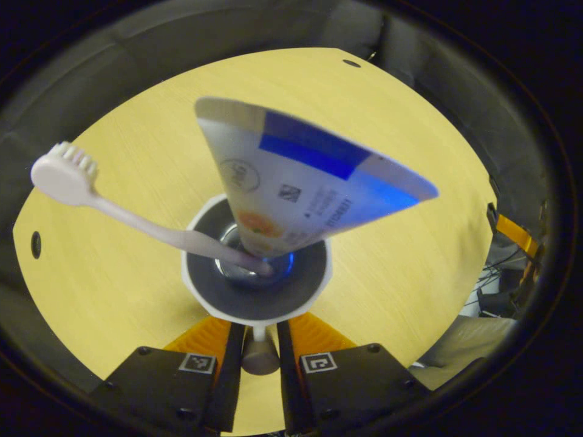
Measured from the camera, the spot at (145, 338) is 0.149 meters away.
From the lens, the spot at (201, 160) is about 0.214 meters away.
Measured from the camera, the spot at (110, 255) is 0.165 meters away.
Seen from the camera, the spot at (180, 167) lies at a depth of 0.208 meters.
Measured from the camera, the spot at (179, 193) is 0.202 meters away.
The spot at (346, 294) is at a depth of 0.211 meters.
Seen from the camera, the spot at (186, 142) lies at a depth of 0.215 meters.
Between the spot at (145, 338) and the spot at (180, 167), the distance is 0.270 meters.
